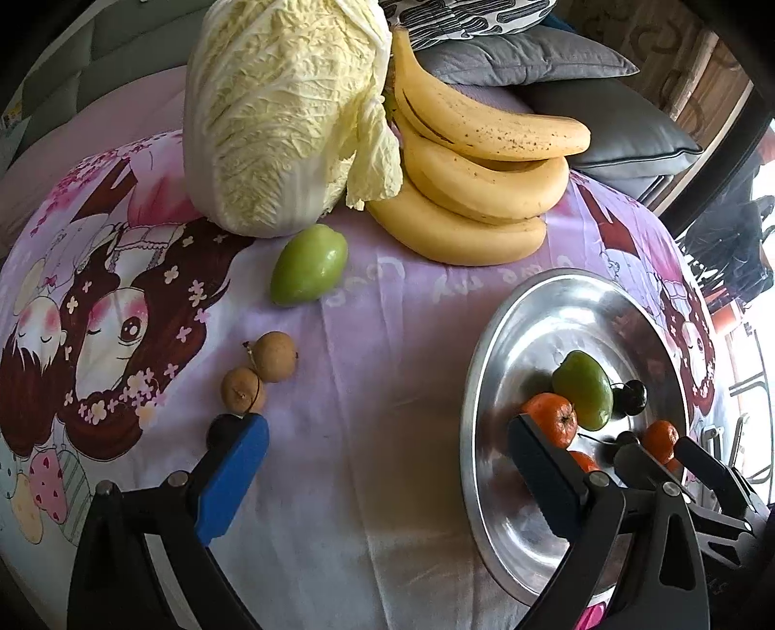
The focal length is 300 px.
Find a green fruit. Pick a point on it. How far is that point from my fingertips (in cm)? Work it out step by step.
Where the fingertips would meet: pixel (385, 410), depth ≈ 13.1 cm
Green fruit: pixel (310, 265), depth ≈ 15.5 cm
Forward = object depth − fingertip depth = 15.5 − 13.1 = 2.4 cm
Right of the fingertips ≈ -4.1 cm
Down from the fingertips ≈ -7.2 cm
Total distance = √(forward² + right² + down²) = √(2.4² + (-4.1)² + (-7.2)²) = 8.6 cm
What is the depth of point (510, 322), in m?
0.160
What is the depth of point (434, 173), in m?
0.156
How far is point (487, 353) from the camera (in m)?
0.143
